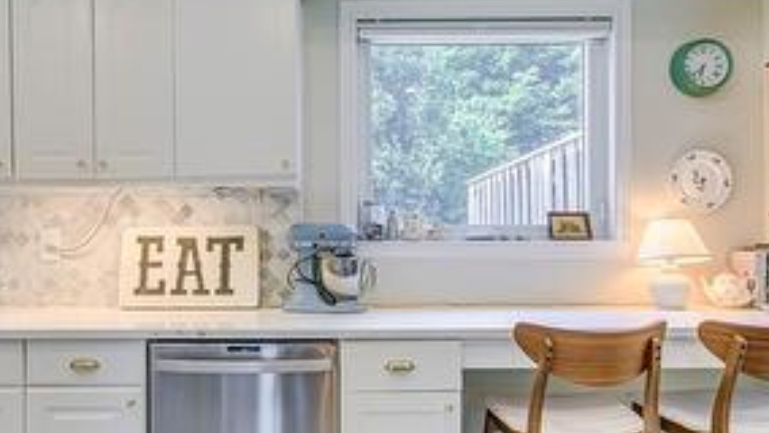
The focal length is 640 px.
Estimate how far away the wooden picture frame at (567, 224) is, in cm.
278.5
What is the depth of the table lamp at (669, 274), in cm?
254.1
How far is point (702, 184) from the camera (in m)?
2.71
